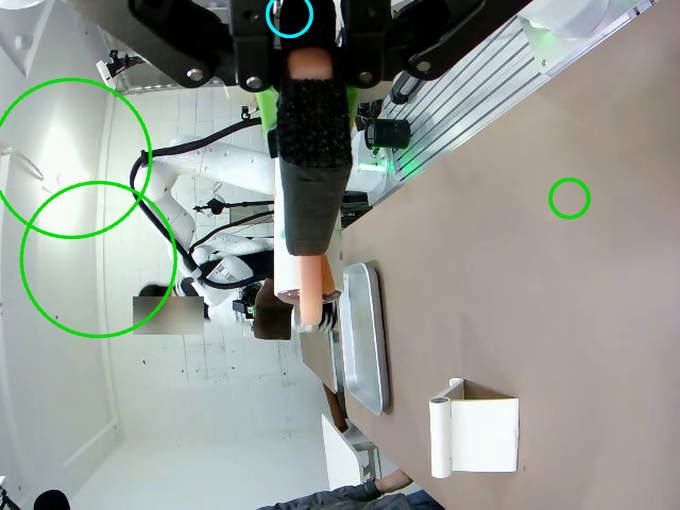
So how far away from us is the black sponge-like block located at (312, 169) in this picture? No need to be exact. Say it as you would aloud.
Eleven centimetres.
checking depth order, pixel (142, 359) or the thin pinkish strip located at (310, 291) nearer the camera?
The thin pinkish strip located at (310, 291).
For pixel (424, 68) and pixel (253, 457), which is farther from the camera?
Pixel (253, 457).
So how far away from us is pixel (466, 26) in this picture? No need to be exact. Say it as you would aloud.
Nine centimetres.
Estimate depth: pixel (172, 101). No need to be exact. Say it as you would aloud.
Three hundred ninety-two centimetres.
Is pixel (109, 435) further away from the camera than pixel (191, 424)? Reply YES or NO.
NO.
